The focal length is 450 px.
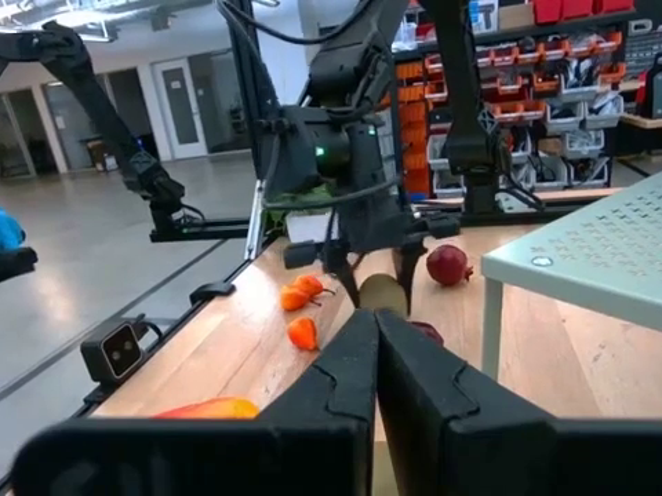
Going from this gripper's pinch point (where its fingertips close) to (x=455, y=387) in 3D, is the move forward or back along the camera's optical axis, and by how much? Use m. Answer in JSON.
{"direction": "back", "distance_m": 0.043}

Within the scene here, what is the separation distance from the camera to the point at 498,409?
5.9cm

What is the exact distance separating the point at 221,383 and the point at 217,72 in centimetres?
484.7

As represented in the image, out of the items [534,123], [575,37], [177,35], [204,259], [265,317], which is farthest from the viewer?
[177,35]

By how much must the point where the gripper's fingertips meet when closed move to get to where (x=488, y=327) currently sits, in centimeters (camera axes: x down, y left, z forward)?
(2.5, -7.8, 13.9)

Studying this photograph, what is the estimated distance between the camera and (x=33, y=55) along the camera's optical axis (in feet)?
2.29

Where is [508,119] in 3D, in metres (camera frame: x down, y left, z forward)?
(-0.647, -0.887, 2.237)

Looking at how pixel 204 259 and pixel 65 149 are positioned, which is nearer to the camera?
pixel 204 259

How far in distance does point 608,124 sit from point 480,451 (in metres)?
2.42

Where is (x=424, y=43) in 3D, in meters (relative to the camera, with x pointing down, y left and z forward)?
(-1.137, -0.515, 2.472)

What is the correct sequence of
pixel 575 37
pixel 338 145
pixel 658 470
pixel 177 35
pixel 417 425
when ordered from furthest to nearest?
pixel 177 35 → pixel 575 37 → pixel 338 145 → pixel 417 425 → pixel 658 470

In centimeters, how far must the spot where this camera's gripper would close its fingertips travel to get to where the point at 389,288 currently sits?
35.4

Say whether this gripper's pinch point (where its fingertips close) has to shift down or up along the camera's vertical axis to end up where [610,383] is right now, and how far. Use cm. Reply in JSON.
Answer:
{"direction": "down", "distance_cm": 8.8}

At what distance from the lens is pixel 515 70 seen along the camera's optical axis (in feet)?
7.05

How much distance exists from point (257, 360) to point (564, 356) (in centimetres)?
28.5

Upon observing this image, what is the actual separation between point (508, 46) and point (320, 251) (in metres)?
2.09

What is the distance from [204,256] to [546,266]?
132.51 inches

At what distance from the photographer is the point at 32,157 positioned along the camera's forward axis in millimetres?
4759

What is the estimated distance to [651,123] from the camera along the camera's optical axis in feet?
6.42

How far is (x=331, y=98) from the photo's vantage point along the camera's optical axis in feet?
1.42

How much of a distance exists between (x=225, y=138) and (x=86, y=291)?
2479 mm

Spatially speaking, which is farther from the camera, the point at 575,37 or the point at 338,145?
the point at 575,37

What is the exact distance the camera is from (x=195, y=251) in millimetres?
3535

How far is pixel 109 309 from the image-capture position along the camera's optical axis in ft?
8.76

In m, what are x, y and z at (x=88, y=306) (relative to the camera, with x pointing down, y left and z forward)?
(0.367, 1.517, 2.753)

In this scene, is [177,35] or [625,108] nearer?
[625,108]

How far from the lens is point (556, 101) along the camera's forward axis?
2.11 m
